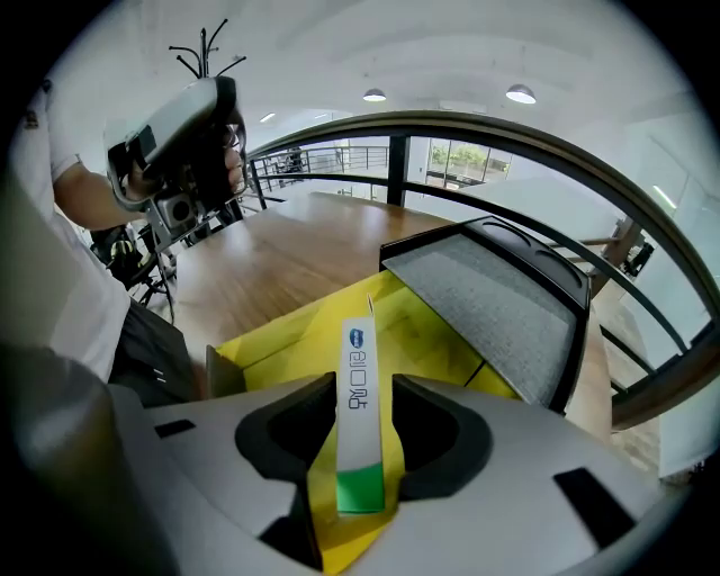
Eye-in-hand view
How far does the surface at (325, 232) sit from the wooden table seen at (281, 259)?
roughly 132 millimetres
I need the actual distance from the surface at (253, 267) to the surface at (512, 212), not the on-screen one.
roughly 706 millimetres
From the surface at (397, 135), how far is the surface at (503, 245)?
roughly 505 millimetres
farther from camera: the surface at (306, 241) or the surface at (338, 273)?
the surface at (306, 241)
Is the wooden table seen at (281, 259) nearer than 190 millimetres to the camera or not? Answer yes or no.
no
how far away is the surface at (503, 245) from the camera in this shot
roughly 200 millimetres
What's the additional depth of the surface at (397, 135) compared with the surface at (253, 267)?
roughly 103 millimetres
